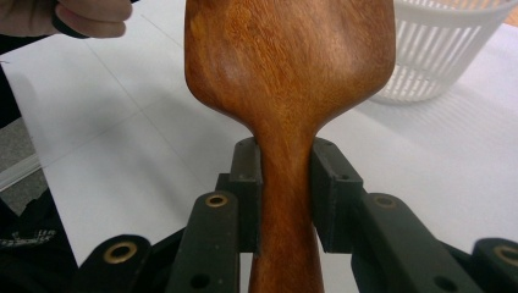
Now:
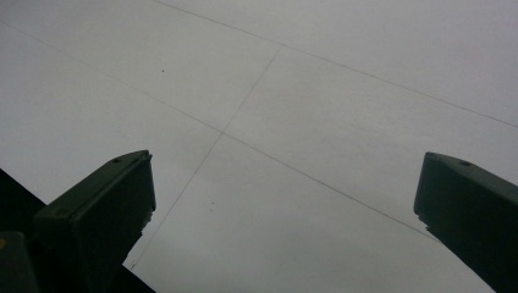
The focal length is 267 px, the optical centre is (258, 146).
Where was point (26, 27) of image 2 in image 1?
[167, 131]
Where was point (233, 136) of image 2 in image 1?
out of view
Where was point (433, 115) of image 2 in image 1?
out of view
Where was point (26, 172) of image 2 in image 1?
out of view
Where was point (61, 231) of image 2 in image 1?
on the gripper
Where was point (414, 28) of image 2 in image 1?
out of view
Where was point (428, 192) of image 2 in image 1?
on the gripper
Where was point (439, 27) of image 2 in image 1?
out of view
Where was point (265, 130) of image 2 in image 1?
out of view
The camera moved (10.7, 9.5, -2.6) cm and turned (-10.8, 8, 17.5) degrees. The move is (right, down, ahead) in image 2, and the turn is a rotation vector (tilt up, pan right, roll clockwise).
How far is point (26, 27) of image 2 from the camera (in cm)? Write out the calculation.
Match in image 1: (167, 131)
Lens distortion: small
Corrected for the turn = (167, 131) rotated by (10.8, -8, -17.5) degrees = (113, 114)
Disparity in x = 113 - 26 = 87 px
Pixels from centre = 113 - 258 = -145 px
Depth = (focal length * move right - pixels from centre * move ahead) / disparity = (267 * 10.7 - (-145) * (-2.6)) / 87 = (2856.9 - 377) / 87 = 2479.9 / 87 = 28.5 cm
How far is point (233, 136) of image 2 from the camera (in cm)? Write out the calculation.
Match in image 1: out of view, so can't triangulate
Estimated depth ~ 19.6 cm
